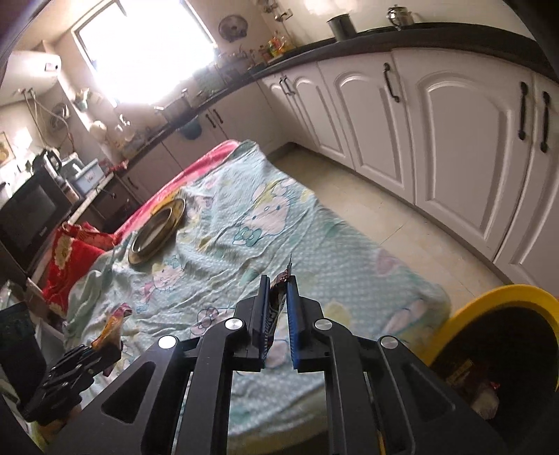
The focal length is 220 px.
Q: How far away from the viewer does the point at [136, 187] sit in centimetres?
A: 138.3
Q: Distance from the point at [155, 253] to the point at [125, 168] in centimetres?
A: 129.7
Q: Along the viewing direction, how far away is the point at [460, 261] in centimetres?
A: 57.2
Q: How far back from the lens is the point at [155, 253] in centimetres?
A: 37.9
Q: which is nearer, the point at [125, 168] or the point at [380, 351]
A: point at [380, 351]
